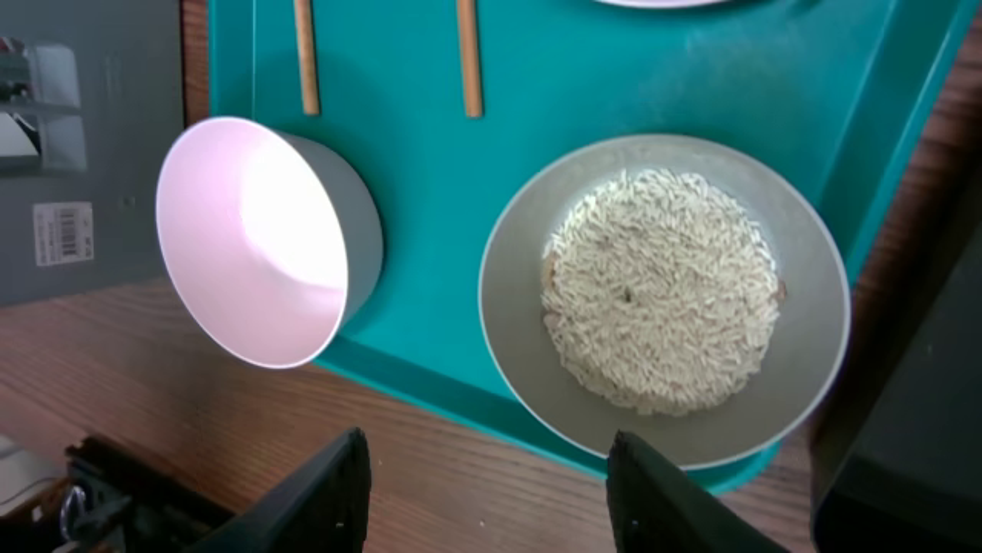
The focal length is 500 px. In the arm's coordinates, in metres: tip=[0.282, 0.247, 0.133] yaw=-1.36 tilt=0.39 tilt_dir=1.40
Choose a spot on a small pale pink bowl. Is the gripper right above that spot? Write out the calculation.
Small pale pink bowl: pixel (267, 215)
Going straight down, the gripper lands at: (597, 278)
Error right in the image ~ -0.174 m
Error up in the image ~ 0.016 m
Image right, in the arm's axes = (cos(yaw), sin(yaw)) = (cos(-1.36), sin(-1.36)) = (0.209, -0.978)
Image up, in the arm's axes = (-sin(yaw), cos(yaw)) = (0.978, 0.209)
Move = error right * image right + error up * image up = -0.174 * (0.209, -0.978) + 0.016 * (0.978, 0.209) = (-0.021, 0.174) m
New position = tip + move = (0.282, 0.247) + (-0.021, 0.174) = (0.261, 0.421) m
Length of the move = sqrt((-0.021)**2 + 0.174**2) = 0.175 m
Lined up (within 0.02 m)? 0.175 >= 0.02, so no
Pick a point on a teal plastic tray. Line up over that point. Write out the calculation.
Teal plastic tray: pixel (795, 79)
Going straight down, the gripper lands at: (597, 278)
Error right in the image ~ 0.064 m
Error up in the image ~ 0.077 m
Image right, in the arm's axes = (cos(yaw), sin(yaw)) = (cos(-1.36), sin(-1.36)) = (0.209, -0.978)
Image up, in the arm's axes = (-sin(yaw), cos(yaw)) = (0.978, 0.209)
Move = error right * image right + error up * image up = 0.064 * (0.209, -0.978) + 0.077 * (0.978, 0.209) = (0.089, -0.046) m
New position = tip + move = (0.282, 0.247) + (0.089, -0.046) = (0.371, 0.201) m
Length of the move = sqrt(0.089**2 + (-0.046)**2) = 0.100 m
Lined up before the move (within 0.02 m)? 0.100 >= 0.02, so no
